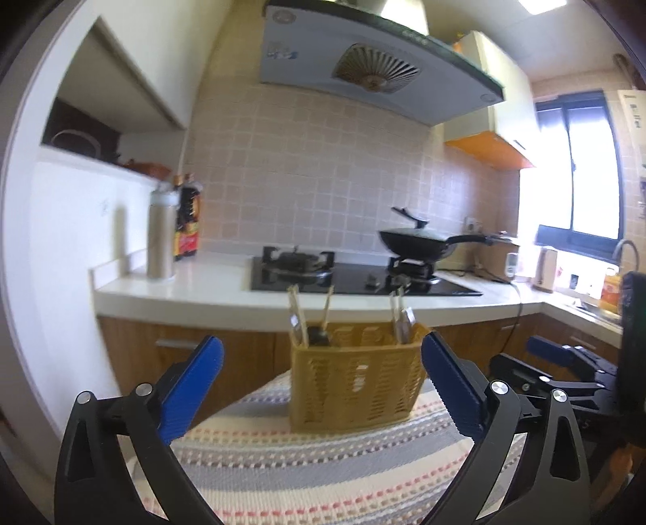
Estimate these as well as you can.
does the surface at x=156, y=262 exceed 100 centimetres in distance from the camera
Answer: no
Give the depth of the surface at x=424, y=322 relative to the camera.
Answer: 53.6 centimetres
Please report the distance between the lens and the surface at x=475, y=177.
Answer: 119.9 centimetres
